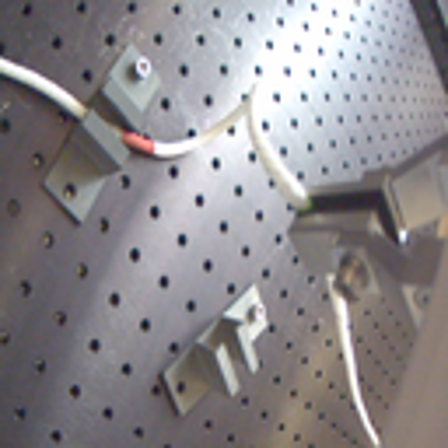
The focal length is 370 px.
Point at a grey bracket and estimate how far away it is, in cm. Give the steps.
Position in the image: (208, 365)
Edge pixels: (177, 408), (265, 313)
Span in the image = sqrt((265 - 177)^2 + (408 - 313)^2) = 129 px
Real span: about 8.5 cm
Depth = focal length * real span / span in the image = 370 * 8.5 / 129 = 24.4 cm
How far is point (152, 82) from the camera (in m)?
0.219
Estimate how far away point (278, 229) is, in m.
0.297
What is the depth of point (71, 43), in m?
0.198
